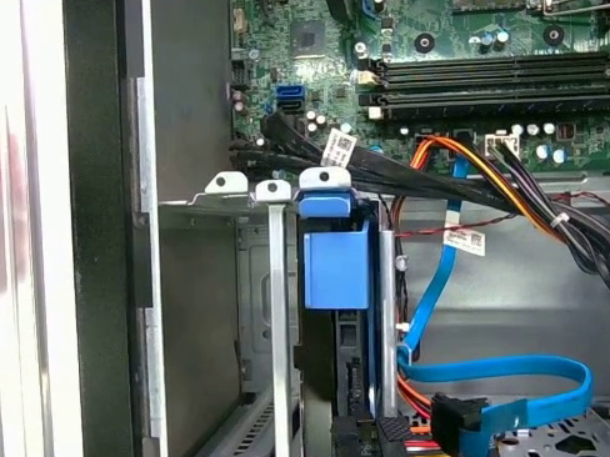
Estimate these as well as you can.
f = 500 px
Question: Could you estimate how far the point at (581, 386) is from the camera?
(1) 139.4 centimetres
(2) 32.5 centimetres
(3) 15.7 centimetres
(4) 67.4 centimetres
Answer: (3) 15.7 centimetres

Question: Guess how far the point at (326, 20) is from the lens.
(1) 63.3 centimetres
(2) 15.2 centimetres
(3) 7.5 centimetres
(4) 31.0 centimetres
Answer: (4) 31.0 centimetres

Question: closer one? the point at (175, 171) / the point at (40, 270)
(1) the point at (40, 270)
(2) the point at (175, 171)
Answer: (2) the point at (175, 171)

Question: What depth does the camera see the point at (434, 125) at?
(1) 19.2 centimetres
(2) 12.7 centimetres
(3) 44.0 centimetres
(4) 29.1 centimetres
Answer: (4) 29.1 centimetres

